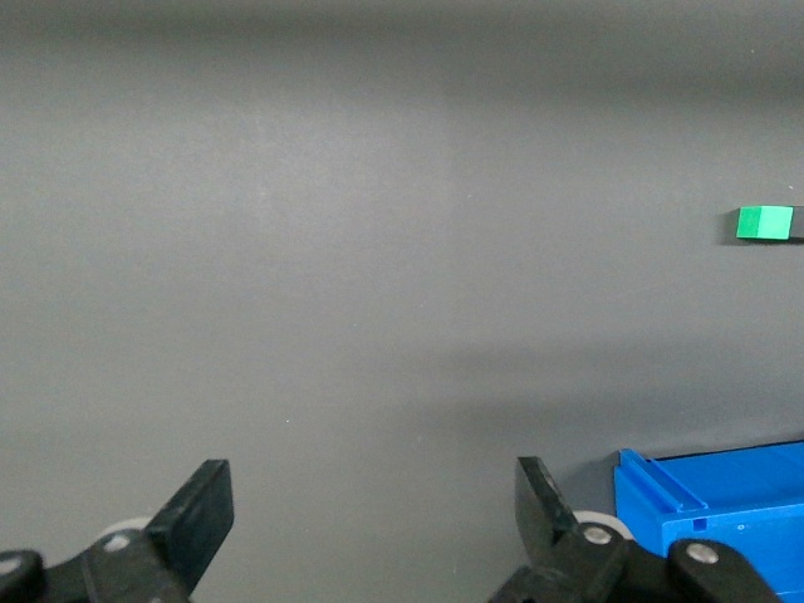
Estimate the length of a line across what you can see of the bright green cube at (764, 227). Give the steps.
Actual span ≈ 3.7 cm
Edge pixels: (764, 206), (764, 239)
Apparent span = 239 - 206 = 33 px
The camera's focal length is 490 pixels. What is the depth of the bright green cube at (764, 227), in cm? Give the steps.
Depth = focal length · actual span / apparent span = 490 · 3.7 / 33 = 54.9 cm
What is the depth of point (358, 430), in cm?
58.8
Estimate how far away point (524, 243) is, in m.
0.560
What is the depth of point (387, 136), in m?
0.541
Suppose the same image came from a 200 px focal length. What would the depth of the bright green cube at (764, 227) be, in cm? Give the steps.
Depth = focal length · actual span / apparent span = 200 · 3.7 / 33 = 22.4 cm
